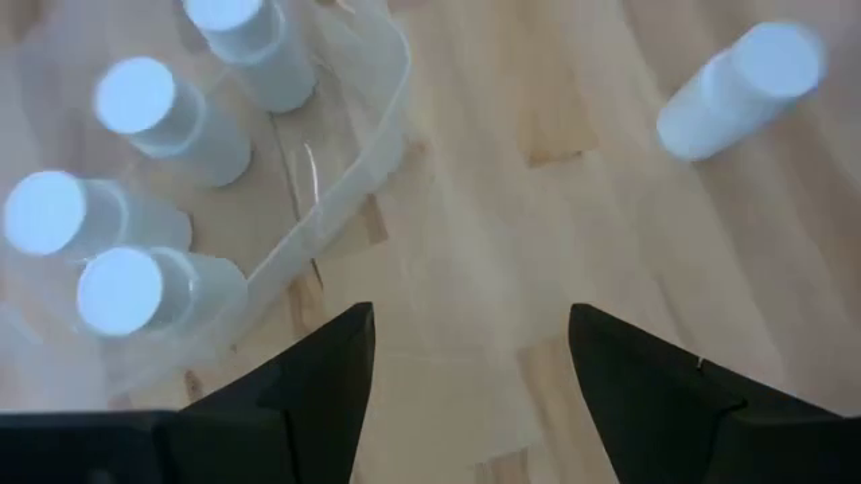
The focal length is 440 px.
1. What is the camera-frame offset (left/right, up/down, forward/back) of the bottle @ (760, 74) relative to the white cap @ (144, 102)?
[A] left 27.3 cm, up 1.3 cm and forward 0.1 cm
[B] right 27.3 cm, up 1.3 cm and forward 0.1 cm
B
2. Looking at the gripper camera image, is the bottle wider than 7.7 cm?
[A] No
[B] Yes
A
